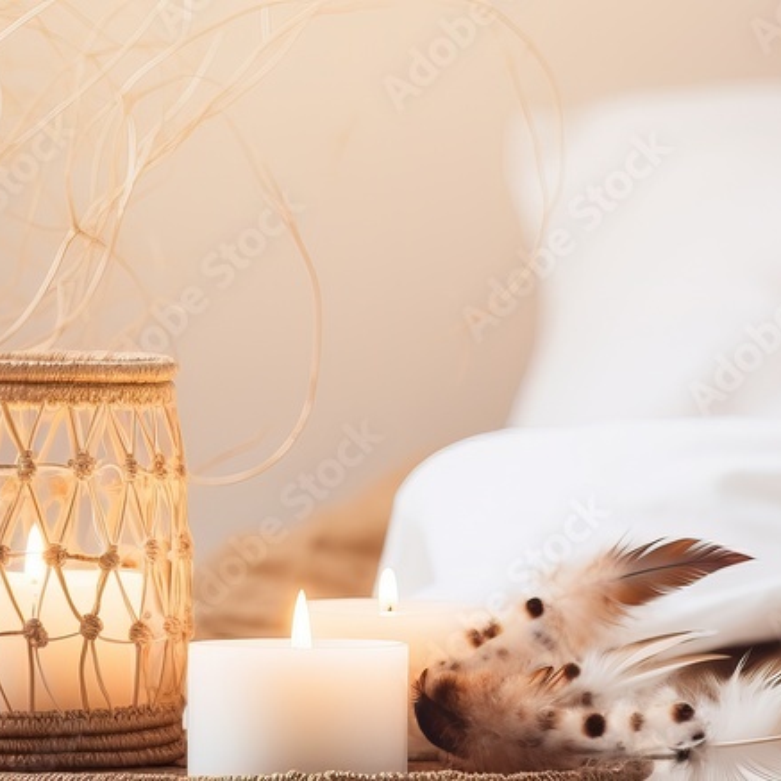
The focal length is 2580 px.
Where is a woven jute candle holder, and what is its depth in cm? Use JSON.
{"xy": [27, 560], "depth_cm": 94.4}
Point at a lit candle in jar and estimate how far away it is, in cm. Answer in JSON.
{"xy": [40, 635], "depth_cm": 90.6}
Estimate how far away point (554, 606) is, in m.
0.897
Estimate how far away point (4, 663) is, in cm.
90.8
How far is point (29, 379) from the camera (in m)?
0.893
